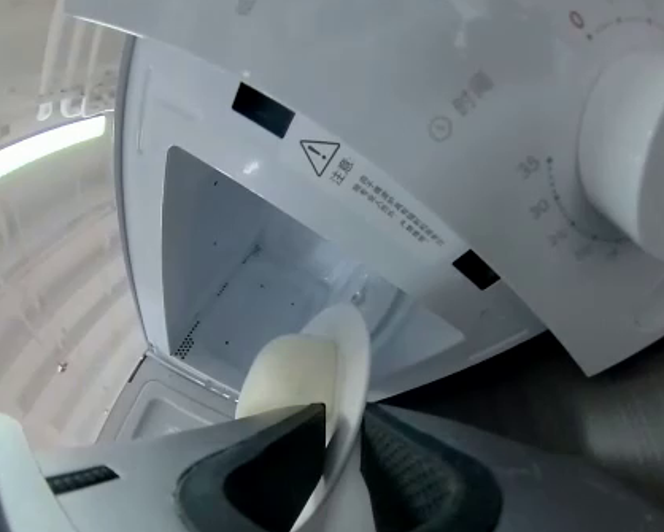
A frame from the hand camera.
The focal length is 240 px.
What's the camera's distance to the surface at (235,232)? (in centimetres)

33.8 centimetres

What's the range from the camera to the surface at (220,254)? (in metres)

0.326 metres

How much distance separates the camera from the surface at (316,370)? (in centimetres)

11.8 centimetres

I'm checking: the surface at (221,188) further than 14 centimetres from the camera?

yes

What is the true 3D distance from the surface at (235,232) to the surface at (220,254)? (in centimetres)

3.9 centimetres

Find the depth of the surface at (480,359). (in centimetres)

12.8 centimetres

